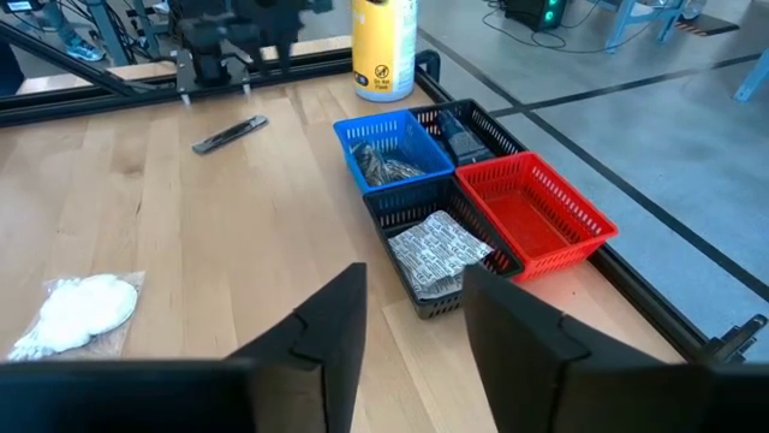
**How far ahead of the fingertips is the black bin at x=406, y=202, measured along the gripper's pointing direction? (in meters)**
Roughly 0.341 meters ahead of the tips.

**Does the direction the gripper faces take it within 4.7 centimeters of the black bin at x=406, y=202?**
nope

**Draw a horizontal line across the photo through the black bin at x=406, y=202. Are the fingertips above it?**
Nope.

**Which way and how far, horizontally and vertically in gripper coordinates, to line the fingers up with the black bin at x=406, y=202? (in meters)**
It's 0.018 meters right and 0.091 meters down.

